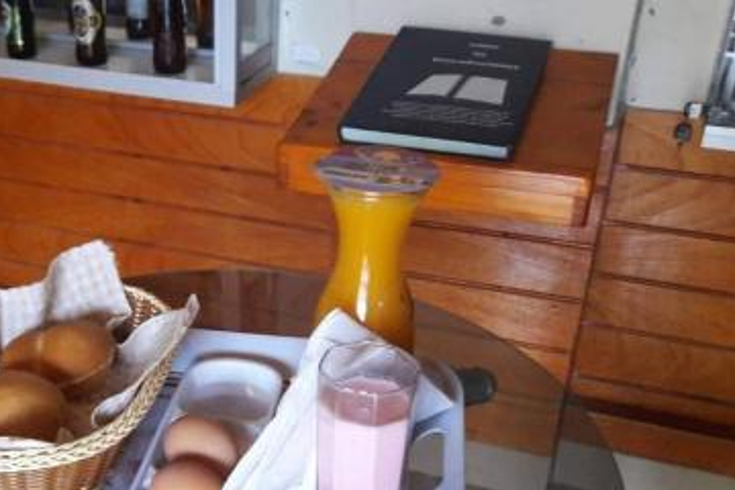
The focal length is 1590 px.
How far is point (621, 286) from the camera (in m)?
1.738
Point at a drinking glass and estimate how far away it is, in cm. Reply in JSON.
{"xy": [362, 448], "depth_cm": 104.8}
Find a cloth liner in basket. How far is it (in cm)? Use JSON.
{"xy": [86, 425], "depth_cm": 113.9}
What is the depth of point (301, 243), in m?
1.889
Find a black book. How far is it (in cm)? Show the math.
Position in the image: (448, 92)
Endpoints: (346, 115), (542, 74)
Size in the image = √((542 - 346)² + (115 - 74)²) = 200 px
True size ≈ 18.6 cm
Distance = focal length · true size / size in the image = 1590 · 18.6 / 200 = 147.9 cm
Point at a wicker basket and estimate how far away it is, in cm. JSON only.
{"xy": [43, 464], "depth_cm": 104.9}
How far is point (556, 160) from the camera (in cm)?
138.8
